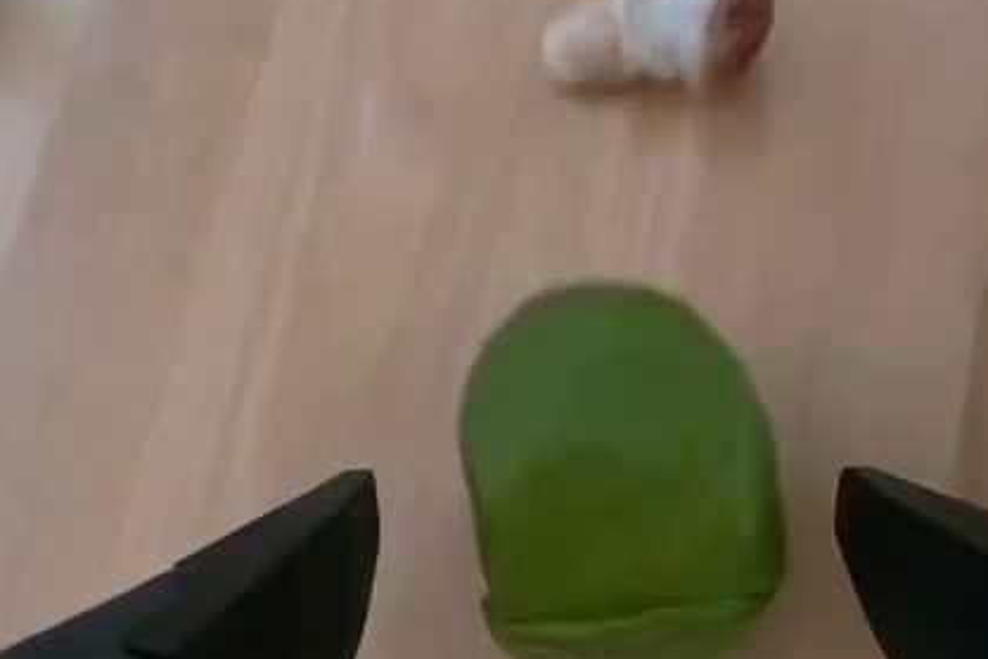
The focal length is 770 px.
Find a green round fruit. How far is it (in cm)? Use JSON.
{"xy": [626, 482], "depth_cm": 9.0}
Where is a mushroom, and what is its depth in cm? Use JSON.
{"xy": [666, 15], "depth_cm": 11.9}
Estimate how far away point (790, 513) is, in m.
0.119
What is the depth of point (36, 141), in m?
0.166
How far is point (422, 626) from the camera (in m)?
0.129
